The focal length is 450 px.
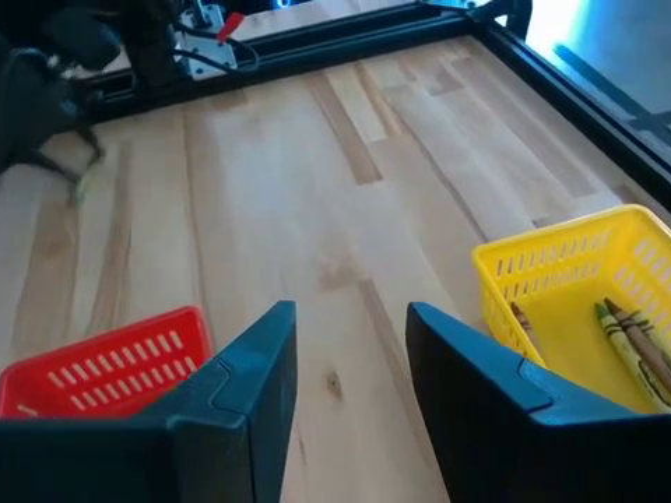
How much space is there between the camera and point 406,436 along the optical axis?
0.256m

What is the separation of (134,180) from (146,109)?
12.0 centimetres

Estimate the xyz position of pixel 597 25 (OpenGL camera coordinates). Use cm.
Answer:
(121.3, 104.7, -213.8)

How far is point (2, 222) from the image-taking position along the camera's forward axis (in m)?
0.399

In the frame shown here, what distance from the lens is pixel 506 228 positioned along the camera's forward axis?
0.345 metres

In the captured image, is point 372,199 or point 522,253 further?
point 372,199

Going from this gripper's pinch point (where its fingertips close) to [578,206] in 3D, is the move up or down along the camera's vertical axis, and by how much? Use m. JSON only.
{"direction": "up", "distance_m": 0.053}

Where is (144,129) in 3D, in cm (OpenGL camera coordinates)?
(-20.3, 13.0, -47.4)

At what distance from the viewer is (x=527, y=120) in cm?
42.6

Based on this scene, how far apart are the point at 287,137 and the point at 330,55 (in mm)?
140

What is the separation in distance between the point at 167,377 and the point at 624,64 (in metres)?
2.255

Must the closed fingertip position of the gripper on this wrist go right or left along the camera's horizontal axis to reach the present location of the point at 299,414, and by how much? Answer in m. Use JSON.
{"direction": "left", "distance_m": 0.028}

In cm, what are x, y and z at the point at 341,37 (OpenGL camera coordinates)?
(0.7, 25.7, -54.4)

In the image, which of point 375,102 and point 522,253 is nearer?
point 522,253

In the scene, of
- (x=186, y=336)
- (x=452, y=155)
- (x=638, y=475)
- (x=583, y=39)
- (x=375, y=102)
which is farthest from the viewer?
(x=583, y=39)

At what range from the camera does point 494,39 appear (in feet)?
1.653

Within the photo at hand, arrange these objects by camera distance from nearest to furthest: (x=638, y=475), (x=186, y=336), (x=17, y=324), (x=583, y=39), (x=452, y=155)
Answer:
1. (x=638, y=475)
2. (x=186, y=336)
3. (x=17, y=324)
4. (x=452, y=155)
5. (x=583, y=39)

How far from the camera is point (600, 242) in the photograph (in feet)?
0.927

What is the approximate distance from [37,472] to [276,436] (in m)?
0.047

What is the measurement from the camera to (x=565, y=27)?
215.7 centimetres

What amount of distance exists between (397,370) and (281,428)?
208 mm

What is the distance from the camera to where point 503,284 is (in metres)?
0.283

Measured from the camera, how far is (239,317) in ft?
1.032

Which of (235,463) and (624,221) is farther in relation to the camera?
(624,221)

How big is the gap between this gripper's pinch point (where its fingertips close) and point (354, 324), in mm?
196

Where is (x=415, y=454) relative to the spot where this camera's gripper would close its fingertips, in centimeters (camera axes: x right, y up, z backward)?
(3.7, -9.2, -13.9)

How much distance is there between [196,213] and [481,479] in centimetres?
35.0
